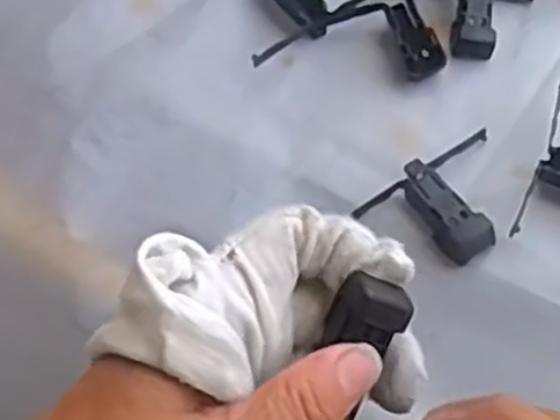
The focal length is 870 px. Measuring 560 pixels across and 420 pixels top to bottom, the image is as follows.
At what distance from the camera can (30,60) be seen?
408mm

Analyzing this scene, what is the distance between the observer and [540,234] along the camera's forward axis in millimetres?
369

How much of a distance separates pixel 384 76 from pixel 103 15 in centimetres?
14.0

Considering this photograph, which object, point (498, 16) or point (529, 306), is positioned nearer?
point (529, 306)

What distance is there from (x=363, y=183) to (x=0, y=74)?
173mm

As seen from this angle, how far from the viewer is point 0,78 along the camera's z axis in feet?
1.334

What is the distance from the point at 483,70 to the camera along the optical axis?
41.9 cm

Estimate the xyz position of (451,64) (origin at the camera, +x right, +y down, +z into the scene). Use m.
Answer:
(0.085, -0.072, 0.420)

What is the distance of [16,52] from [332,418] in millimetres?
251

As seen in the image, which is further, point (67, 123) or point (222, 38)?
point (222, 38)

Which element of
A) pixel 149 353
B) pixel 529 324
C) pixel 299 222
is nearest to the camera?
pixel 149 353

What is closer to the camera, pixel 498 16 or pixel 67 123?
pixel 67 123

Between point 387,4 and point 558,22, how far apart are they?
0.089 m

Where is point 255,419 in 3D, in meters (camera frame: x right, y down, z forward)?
(-0.006, 0.056, 0.239)

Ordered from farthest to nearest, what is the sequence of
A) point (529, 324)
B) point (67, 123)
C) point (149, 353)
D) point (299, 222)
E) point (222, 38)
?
point (222, 38) → point (67, 123) → point (529, 324) → point (299, 222) → point (149, 353)

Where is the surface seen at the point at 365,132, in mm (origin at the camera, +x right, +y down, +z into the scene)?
(40, -37, 407)

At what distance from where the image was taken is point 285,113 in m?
0.414

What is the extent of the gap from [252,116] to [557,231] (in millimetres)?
150

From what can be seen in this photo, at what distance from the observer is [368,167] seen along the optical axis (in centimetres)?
39.7

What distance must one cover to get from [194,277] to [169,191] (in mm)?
140

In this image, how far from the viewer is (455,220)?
0.361 m

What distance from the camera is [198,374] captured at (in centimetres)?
23.7

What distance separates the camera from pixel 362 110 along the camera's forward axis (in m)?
0.414
